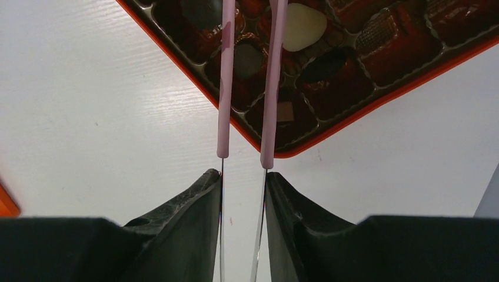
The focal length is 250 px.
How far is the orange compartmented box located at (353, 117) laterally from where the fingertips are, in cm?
right 7.6
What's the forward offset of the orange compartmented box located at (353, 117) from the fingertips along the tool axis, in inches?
1.7
